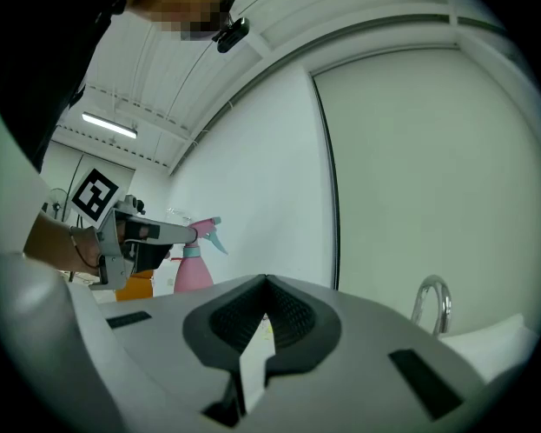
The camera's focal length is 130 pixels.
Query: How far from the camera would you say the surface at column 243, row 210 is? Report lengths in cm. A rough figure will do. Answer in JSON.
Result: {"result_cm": 68}
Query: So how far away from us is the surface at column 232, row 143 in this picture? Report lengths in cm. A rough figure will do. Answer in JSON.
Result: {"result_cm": 100}
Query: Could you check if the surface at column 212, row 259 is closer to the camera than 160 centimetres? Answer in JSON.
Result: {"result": true}
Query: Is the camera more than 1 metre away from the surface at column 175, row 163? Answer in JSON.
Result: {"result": true}
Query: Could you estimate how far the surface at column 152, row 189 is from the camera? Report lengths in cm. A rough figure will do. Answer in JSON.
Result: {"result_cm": 278}
